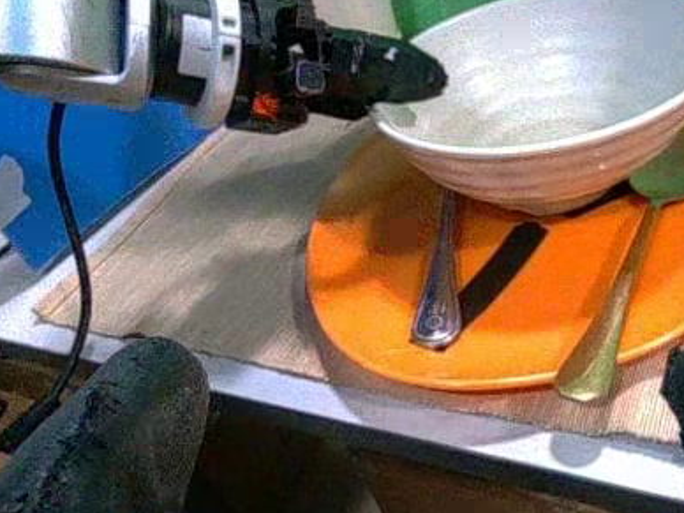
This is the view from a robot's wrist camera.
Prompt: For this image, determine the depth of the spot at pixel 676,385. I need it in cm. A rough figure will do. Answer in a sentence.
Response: The depth of the spot at pixel 676,385 is 9 cm.

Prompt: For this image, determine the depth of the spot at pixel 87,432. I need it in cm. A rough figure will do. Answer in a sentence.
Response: In this image, the depth of the spot at pixel 87,432 is roughly 7 cm.

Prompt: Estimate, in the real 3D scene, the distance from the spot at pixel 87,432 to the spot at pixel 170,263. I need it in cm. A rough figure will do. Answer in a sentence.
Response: The segment joining the spot at pixel 87,432 and the spot at pixel 170,263 has a length of 35 cm.

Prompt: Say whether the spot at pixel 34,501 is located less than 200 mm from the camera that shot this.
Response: yes

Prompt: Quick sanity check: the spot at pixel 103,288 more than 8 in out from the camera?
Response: yes

